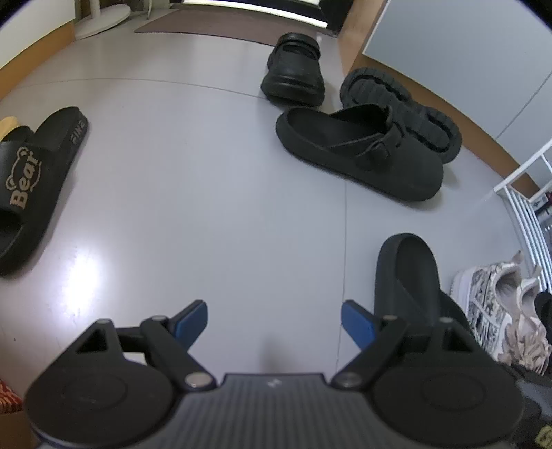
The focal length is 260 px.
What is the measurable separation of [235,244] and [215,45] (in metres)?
0.568

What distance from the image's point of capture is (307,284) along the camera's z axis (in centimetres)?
27.4

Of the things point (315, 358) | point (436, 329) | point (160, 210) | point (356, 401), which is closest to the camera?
point (356, 401)

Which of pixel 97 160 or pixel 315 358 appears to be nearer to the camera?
pixel 315 358

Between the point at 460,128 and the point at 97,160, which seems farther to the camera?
the point at 460,128

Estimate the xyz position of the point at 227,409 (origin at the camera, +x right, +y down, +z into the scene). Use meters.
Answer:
(-0.011, 0.038, 0.049)

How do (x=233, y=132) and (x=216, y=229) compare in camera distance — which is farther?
(x=233, y=132)

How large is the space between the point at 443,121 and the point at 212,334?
1.671 ft

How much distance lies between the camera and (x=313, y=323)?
0.256 m

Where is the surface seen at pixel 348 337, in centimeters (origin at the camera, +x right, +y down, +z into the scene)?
(8.1, 10.3, 25.7)

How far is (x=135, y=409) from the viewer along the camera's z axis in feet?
0.145

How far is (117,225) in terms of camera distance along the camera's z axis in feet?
0.821

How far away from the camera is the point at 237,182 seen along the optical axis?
0.313 m

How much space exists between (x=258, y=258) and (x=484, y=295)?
294mm

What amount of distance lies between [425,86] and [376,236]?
0.483 metres

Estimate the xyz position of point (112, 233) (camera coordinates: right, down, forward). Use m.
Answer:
(-0.181, -0.010, 0.245)

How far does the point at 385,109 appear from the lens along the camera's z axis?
31.5cm

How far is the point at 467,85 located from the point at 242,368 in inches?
30.37

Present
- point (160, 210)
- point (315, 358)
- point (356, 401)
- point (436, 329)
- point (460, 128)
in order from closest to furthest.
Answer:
point (356, 401) → point (436, 329) → point (315, 358) → point (160, 210) → point (460, 128)

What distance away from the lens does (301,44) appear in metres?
0.378

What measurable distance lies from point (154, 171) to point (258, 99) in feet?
0.784

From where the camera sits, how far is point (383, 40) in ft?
1.336

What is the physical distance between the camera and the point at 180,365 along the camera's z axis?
6.6 centimetres
